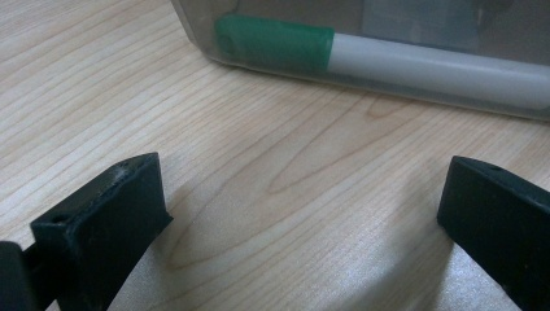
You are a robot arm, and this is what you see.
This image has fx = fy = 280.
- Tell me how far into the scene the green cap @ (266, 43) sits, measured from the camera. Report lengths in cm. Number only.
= 10.3
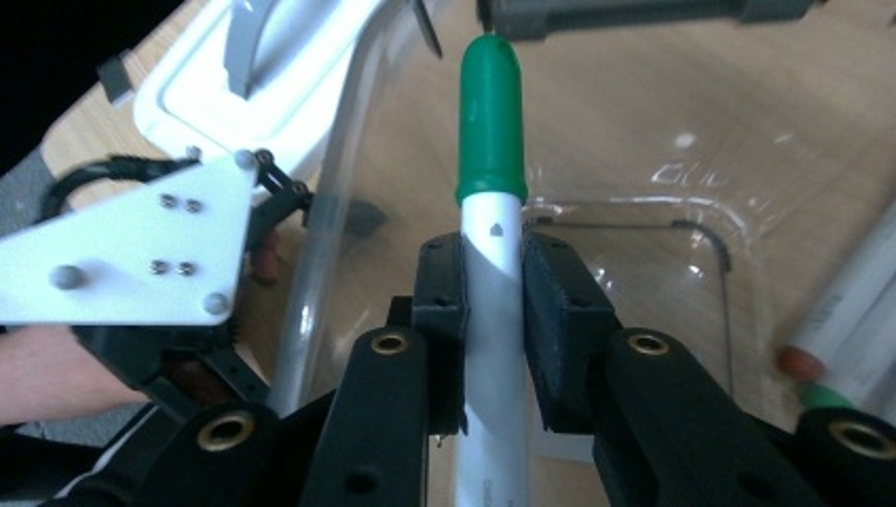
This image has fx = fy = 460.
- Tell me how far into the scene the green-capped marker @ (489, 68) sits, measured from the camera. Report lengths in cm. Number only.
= 12.4
